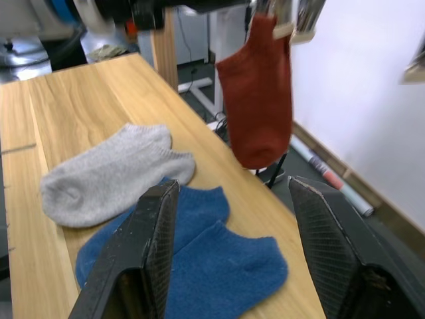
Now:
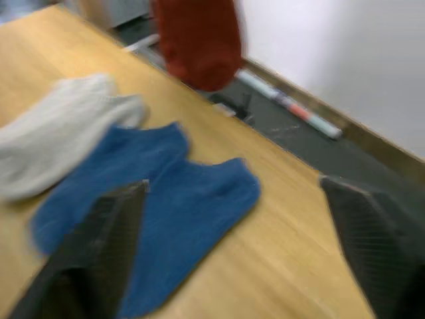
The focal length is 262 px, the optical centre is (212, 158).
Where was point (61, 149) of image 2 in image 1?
[117, 190]
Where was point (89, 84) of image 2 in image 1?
[151, 133]
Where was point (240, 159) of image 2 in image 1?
[272, 238]
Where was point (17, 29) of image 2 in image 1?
[101, 70]
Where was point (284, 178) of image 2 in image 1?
hidden
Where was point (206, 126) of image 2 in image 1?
[246, 197]
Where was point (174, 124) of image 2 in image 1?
[218, 189]
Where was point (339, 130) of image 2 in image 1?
[370, 207]
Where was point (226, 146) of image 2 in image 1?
[261, 221]
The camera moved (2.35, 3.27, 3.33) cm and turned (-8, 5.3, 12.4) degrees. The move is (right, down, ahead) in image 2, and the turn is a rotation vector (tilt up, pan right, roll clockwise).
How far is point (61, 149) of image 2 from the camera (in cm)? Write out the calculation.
In image 1: (117, 190)
Lens distortion: small
Without the rotation = (117, 190) rotated by (8, -5.3, -12.4) degrees = (96, 177)
Parallax in x = 96 - 61 = 35 px
Pixels from centre = 96 - 212 = -116 px
Depth = (focal length × move right - pixels from centre × move ahead) / parallax = (262 × 2.35 - (-116) × 3.33) / 35 = (615.7 - (-386.28)) / 35 = 1001.98 / 35 = 28.6 cm
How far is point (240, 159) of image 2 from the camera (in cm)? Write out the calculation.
In image 1: (272, 238)
Lens distortion: small
Without the rotation = (272, 238) rotated by (8, -5.3, -12.4) degrees = (257, 187)
Parallax in y = 187 - 159 = 28 px
Pixels from centre = 187 - 158 = 29 px
Depth = (focal length × move down - pixels from centre × move ahead) / parallax = (262 × 3.27 - 29 × 3.33) / 28 = (856.74 - 96.57) / 28 = 760.17 / 28 = 27.1 cm
